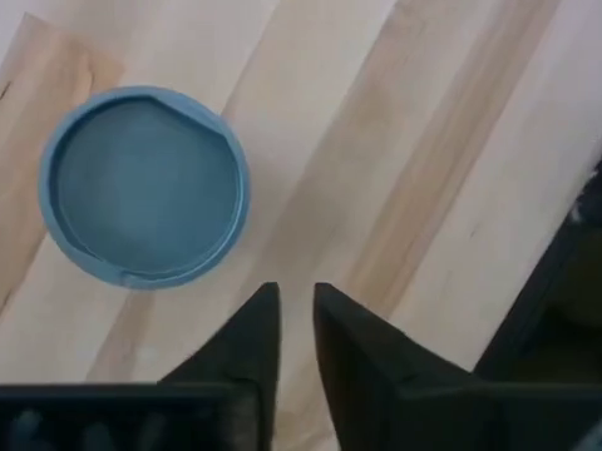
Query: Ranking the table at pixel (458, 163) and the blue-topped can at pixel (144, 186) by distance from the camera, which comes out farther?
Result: the table
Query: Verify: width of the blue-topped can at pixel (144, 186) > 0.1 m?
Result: no
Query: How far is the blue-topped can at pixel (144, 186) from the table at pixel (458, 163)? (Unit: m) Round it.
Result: 0.16 m
